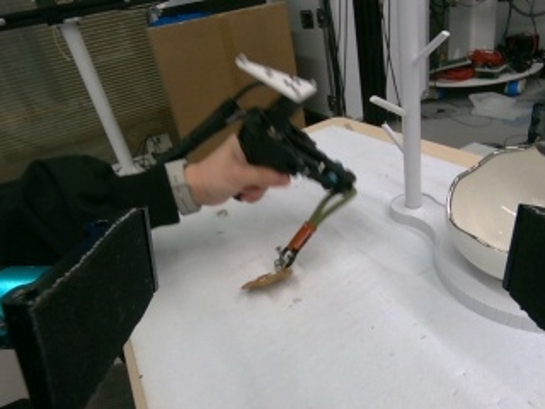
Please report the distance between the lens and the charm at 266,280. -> 0.405 meters
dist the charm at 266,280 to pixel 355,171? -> 0.286 meters
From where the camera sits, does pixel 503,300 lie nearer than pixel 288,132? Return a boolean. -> true
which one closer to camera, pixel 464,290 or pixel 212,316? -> pixel 464,290
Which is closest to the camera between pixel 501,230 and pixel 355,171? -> pixel 501,230
